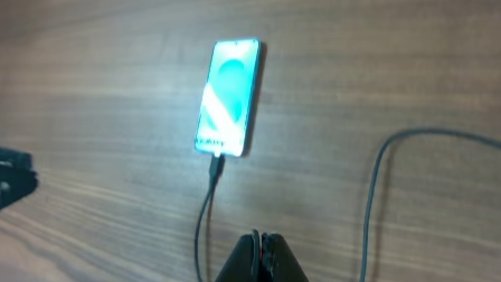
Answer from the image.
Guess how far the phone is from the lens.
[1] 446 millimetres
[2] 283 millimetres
[1] 446 millimetres
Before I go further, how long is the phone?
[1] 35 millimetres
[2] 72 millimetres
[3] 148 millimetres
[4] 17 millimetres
[3] 148 millimetres
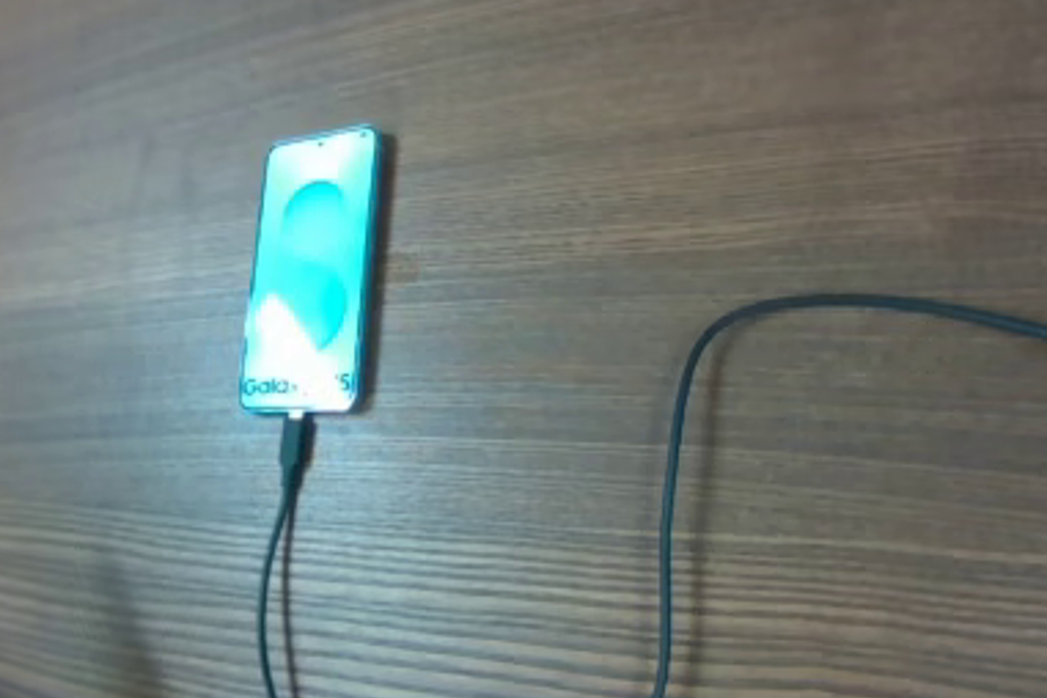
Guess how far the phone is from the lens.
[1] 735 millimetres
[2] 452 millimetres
[2] 452 millimetres
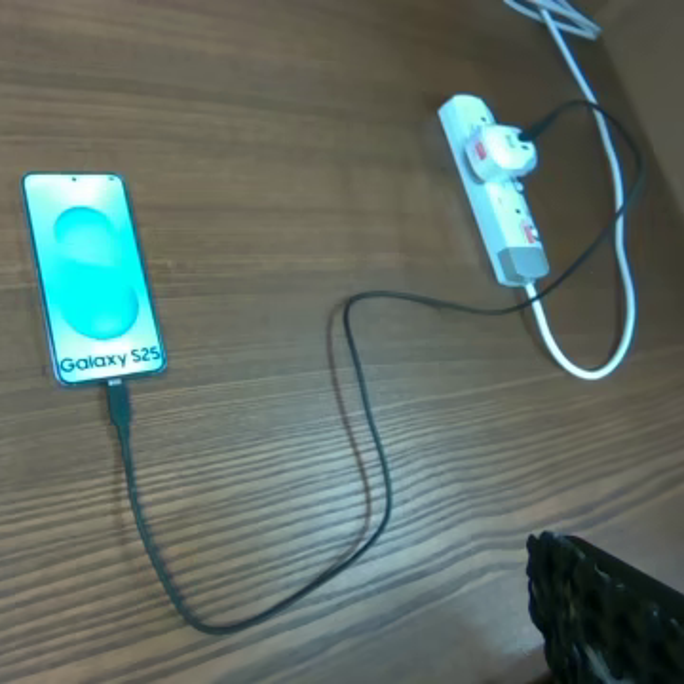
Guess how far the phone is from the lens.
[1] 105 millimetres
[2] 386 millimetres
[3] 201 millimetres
[2] 386 millimetres
